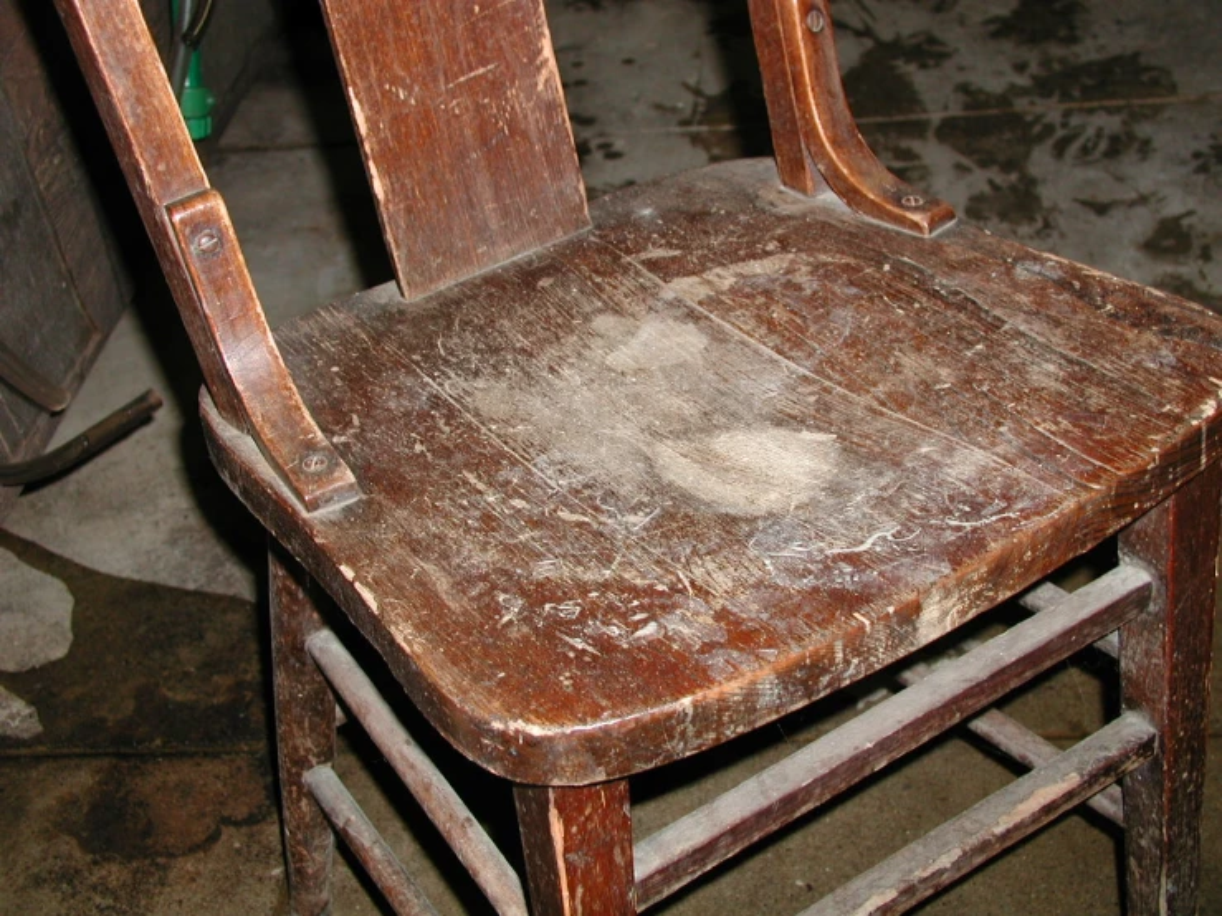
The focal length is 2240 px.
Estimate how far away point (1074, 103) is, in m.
2.368
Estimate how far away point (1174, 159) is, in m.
2.227
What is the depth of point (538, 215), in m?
1.287
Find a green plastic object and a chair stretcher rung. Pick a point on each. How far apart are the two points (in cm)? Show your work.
Green plastic object: at (197, 101), depth: about 208.9 cm
Chair stretcher rung: at (883, 734), depth: about 115.8 cm
Gap in the image plane: about 70.8 cm
Depth gap = 208.9 - 115.8 = 93.1 cm
Distance = sqrt(gap in the image plane^2 + depth gap^2) = sqrt(70.8^2 + 93.1^2) = 117.0 cm
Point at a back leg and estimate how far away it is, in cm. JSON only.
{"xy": [301, 731], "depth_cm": 135.0}
